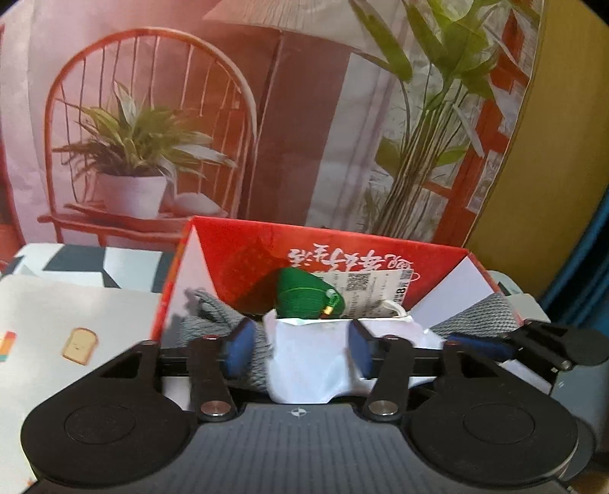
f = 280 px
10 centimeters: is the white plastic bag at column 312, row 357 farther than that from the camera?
Yes.
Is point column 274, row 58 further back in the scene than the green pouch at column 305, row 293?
Yes.
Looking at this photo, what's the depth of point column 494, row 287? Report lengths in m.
About 0.25 meters.
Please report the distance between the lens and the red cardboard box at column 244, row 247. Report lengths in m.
About 0.25 meters.
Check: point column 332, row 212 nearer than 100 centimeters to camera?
Yes.
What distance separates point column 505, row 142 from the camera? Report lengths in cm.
About 45 centimeters.
